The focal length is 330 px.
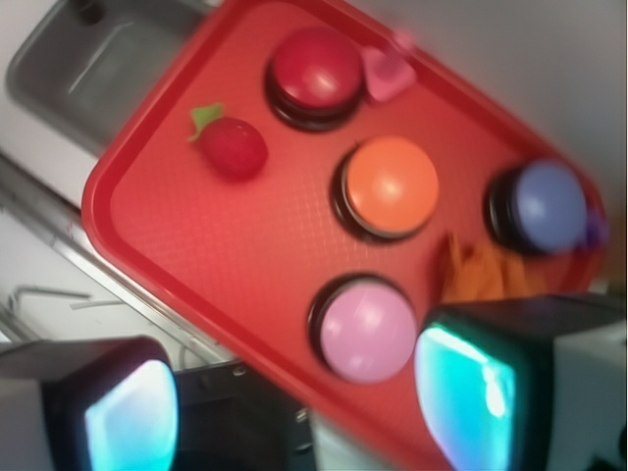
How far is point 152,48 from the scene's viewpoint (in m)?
0.311

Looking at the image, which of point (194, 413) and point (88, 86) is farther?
point (88, 86)

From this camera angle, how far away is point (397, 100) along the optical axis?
0.279 metres

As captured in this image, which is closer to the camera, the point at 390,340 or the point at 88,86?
the point at 390,340

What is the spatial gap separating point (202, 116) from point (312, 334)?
7.49 inches

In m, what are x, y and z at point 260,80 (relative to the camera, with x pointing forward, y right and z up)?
(0.275, -0.033, 0.137)

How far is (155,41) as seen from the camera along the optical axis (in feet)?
1.016

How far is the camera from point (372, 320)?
0.234 metres

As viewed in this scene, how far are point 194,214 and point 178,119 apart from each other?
0.083 meters

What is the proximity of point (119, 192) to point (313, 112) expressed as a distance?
172 millimetres

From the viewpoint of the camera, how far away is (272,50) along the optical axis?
10.92 inches

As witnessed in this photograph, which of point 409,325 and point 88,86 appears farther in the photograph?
point 88,86

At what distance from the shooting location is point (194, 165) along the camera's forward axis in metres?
0.267

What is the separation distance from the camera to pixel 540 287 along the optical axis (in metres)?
0.263

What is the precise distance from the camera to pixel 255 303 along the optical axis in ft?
0.855

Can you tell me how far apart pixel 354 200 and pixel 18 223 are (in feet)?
0.984

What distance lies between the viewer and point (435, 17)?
0.856 ft

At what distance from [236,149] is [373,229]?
11.6 cm

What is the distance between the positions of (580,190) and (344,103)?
209mm

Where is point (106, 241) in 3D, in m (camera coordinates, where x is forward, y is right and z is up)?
(0.249, -0.151, -0.001)

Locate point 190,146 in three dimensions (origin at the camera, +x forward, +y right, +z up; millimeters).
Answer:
(268, -90, 78)
